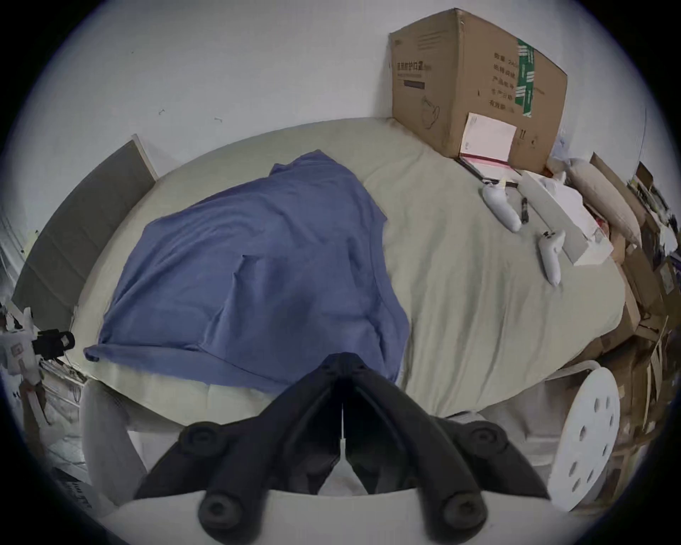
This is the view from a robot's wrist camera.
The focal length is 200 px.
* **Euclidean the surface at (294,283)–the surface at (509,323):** 296 millimeters
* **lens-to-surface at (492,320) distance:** 205 millimeters
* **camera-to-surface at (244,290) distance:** 266 millimeters
